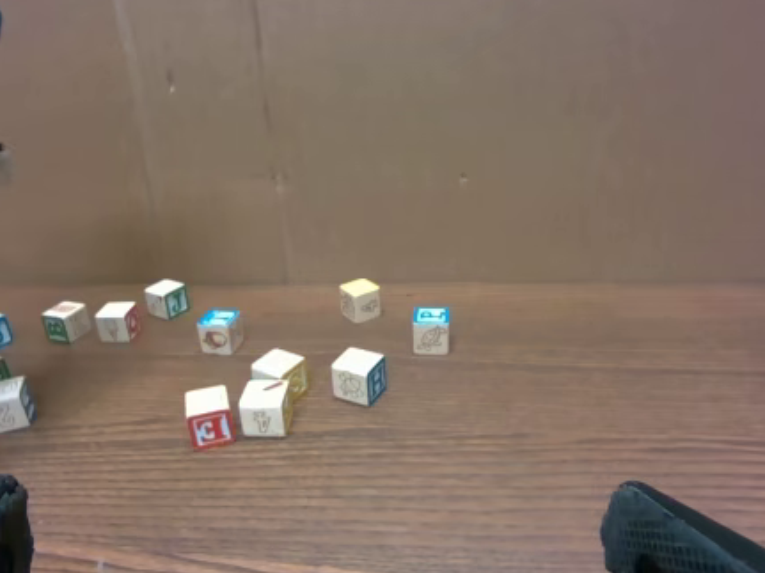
open gripper how much for the white cube seen at (361, 364)? Measure in metres.
Somewhere near 0.04 metres.
will need to grip the hammer-print cube seen at (206, 400), how wide is it
Measure in metres.
About 0.03 metres.
Straight-line distance, the hammer-print cube seen at (206, 400) to the white cube seen at (361, 364)? Measure in metres.
Straight line: 0.12 metres.
The pale wooden cube seen at (267, 405) — how wide is it in reality? Measure in metres.
Looks like 0.04 metres.
